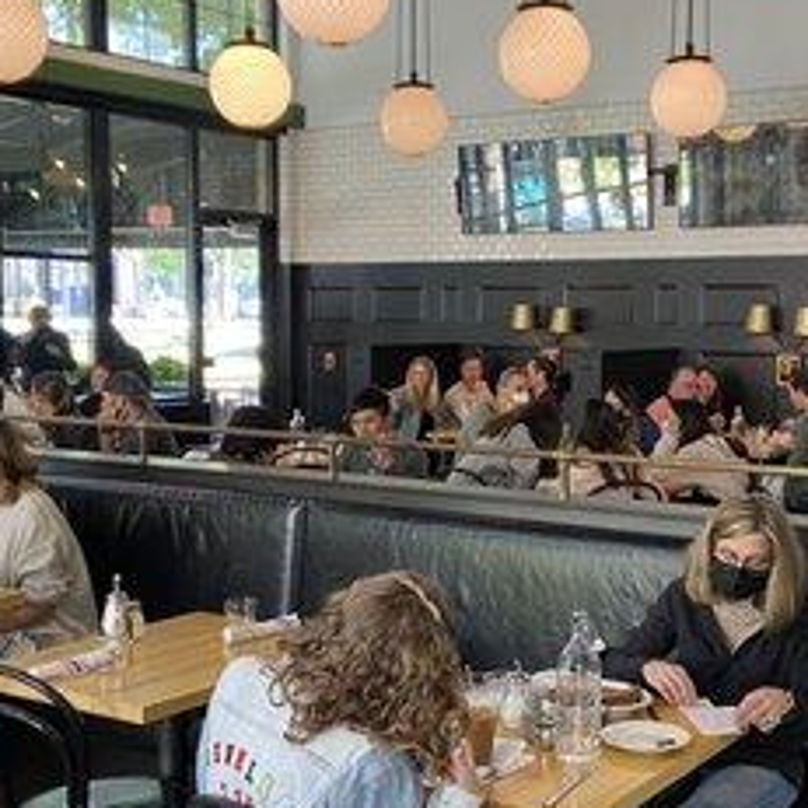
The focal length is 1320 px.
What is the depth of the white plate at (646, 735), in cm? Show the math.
Opposite edges: (601, 737), (690, 737)
Actual size ≈ 19.2 cm
Size in the image = 690 − 601 = 89 px
Depth = focal length × actual size ÷ size in the image = 1320 × 19.2 ÷ 89 = 284.8 cm
